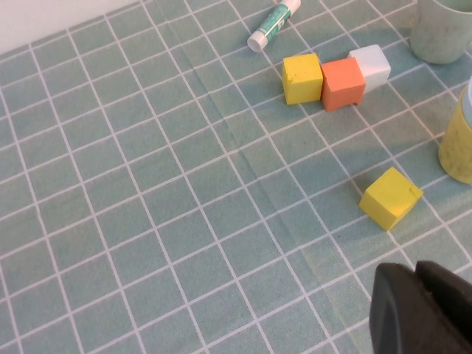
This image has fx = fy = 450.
[request] the orange block located at (343, 79) how wide
A) 1.6 in
B) 1.0 in
[reply] A
[request] the yellow block located at (392, 195) how wide
A) 1.8 in
B) 1.1 in
[reply] A
[request] Please tell me the depth of the yellow cup located at (456, 145) as seen from the camera.
A) 15.2 in
B) 7.0 in
C) 1.4 in
D) 3.2 in
[reply] A
[request] The cube located at (374, 66) and the yellow block located at (392, 195): which is further from the camera?
A) the cube
B) the yellow block
[reply] A
